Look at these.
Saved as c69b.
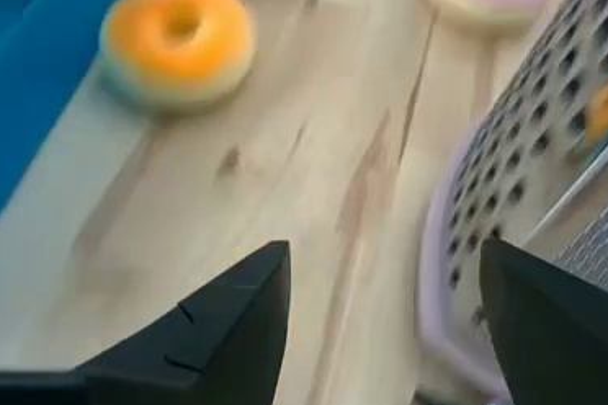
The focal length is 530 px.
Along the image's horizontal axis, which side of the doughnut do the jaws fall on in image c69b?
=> right
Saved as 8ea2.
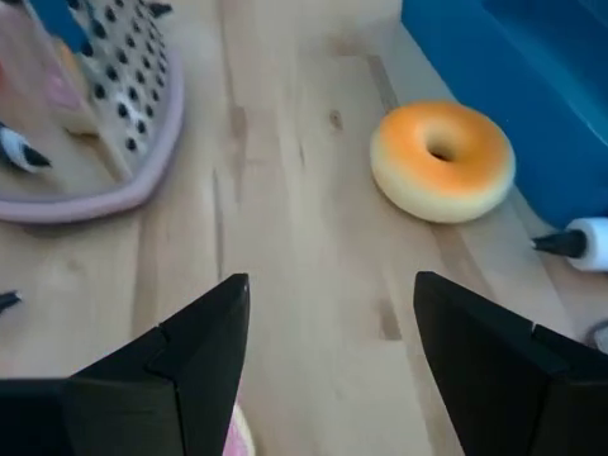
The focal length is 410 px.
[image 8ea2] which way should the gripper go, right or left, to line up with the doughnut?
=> right
